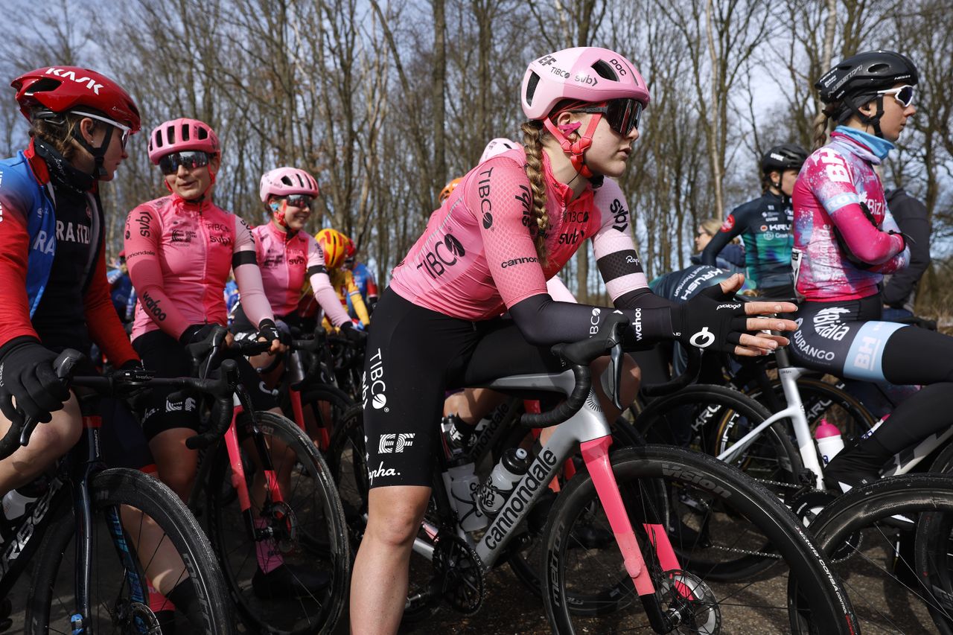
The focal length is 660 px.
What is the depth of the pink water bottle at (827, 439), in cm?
301.2
